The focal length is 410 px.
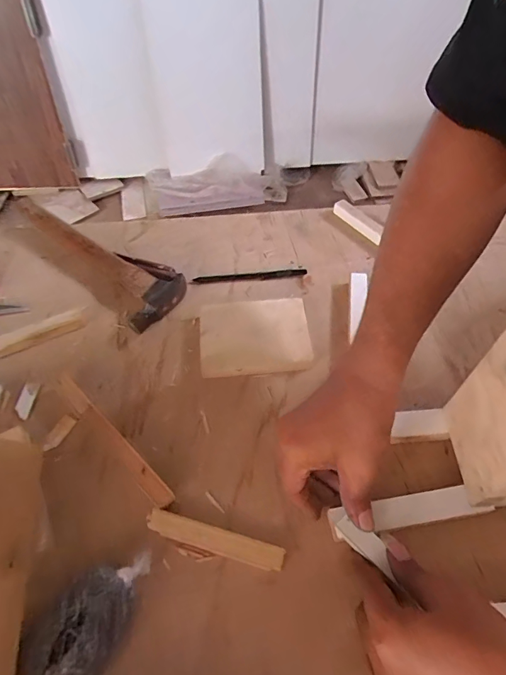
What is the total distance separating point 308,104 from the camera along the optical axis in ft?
5.534

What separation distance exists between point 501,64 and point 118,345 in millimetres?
445

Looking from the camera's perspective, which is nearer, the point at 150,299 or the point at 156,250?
the point at 150,299

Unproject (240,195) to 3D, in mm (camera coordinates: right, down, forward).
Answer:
(-50, -549, 1581)

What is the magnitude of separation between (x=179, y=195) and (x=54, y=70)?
0.647 metres

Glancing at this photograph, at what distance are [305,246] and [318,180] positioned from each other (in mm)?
1319

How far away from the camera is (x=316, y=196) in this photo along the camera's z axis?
1.726 metres

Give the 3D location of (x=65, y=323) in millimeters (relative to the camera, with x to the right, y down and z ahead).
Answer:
(-224, -16, 488)

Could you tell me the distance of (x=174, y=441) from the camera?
42.7 cm

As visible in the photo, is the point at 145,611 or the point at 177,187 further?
the point at 177,187

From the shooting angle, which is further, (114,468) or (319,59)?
(319,59)

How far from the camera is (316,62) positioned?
157.9 cm

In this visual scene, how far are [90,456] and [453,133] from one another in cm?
44.3

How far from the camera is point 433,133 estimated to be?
346 millimetres

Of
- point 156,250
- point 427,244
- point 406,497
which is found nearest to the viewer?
point 427,244

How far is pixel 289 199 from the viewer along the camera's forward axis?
170.8cm

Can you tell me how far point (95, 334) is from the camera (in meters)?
0.495

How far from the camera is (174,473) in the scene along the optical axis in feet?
1.327

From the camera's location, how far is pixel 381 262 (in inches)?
13.85

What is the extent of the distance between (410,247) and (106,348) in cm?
35.8

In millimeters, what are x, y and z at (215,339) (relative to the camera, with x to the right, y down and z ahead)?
(-43, 2, 473)

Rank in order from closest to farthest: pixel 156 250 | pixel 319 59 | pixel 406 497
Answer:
pixel 406 497
pixel 156 250
pixel 319 59

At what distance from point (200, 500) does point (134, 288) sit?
0.263 metres
